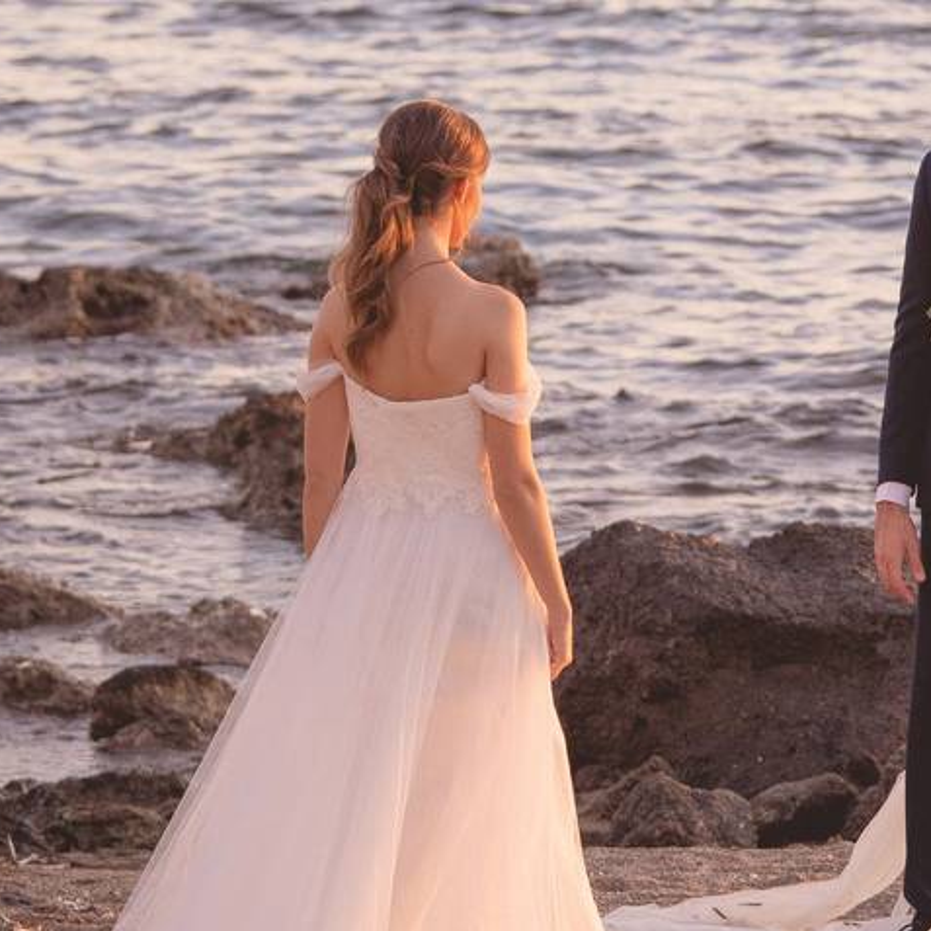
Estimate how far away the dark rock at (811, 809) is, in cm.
1553.1
